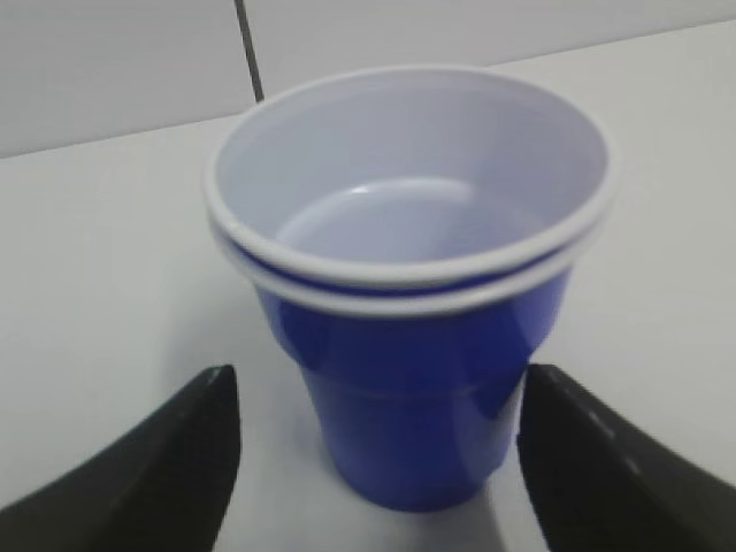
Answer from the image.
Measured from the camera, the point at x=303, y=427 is 15.8 centimetres away.
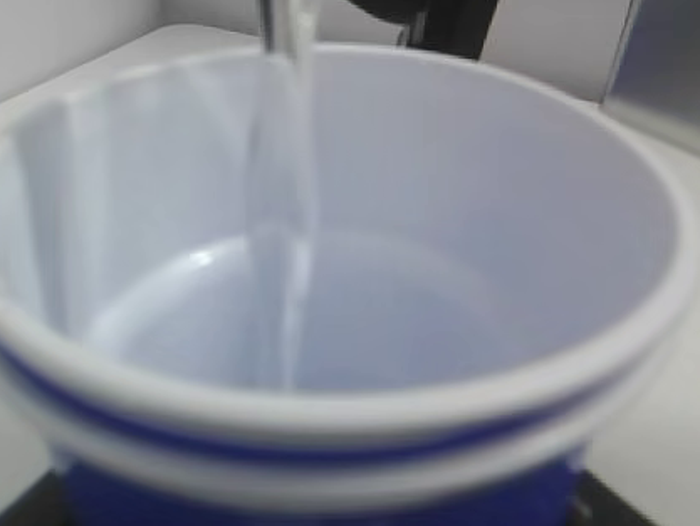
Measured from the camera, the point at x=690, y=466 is 32.2 centimetres away.
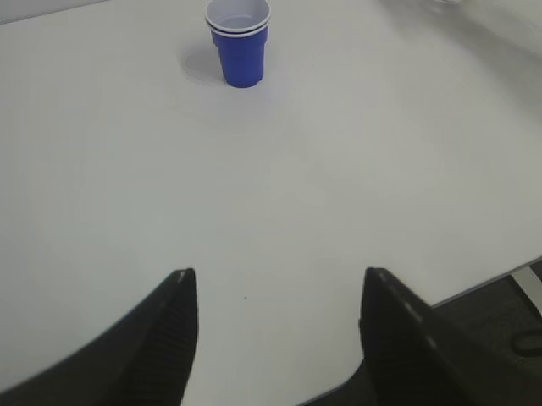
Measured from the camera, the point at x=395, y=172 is 43.2 centimetres away.
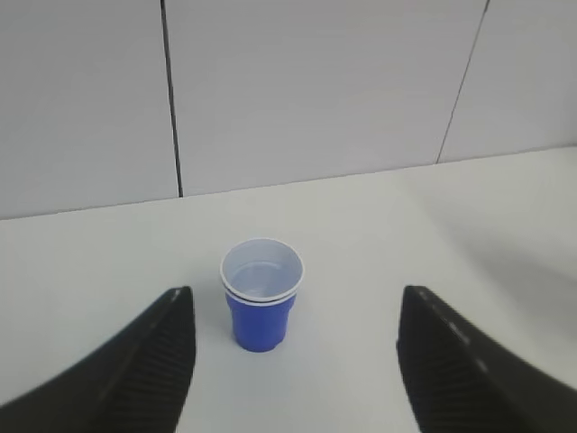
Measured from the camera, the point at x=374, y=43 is 54.7 centimetres away.
